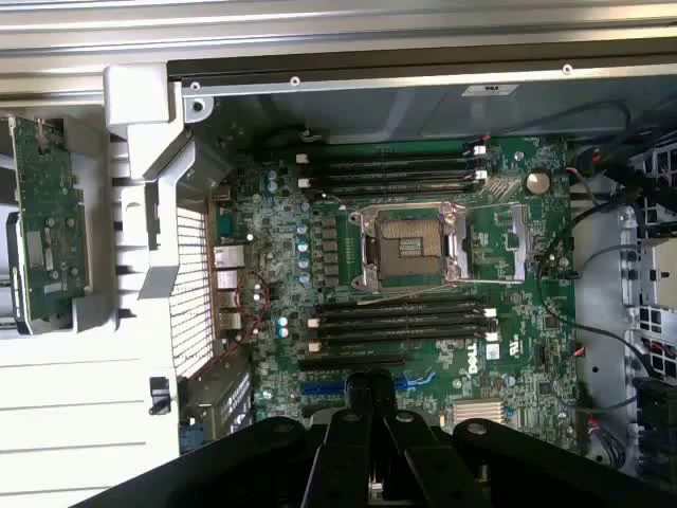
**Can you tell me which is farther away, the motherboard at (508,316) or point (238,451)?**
motherboard at (508,316)

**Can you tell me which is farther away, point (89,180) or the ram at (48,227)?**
point (89,180)

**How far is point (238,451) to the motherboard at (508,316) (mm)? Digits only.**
320

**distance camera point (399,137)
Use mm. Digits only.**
349

